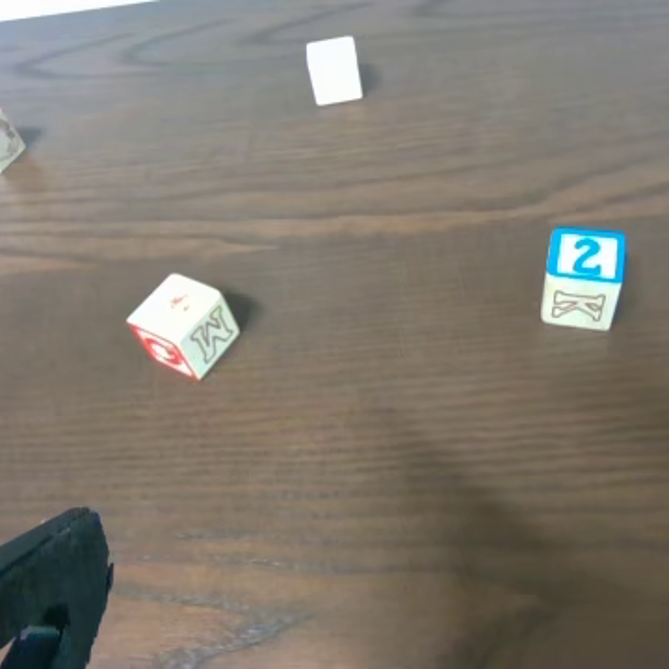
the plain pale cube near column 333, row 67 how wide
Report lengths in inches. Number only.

1.2

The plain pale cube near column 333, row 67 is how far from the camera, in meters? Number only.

0.386

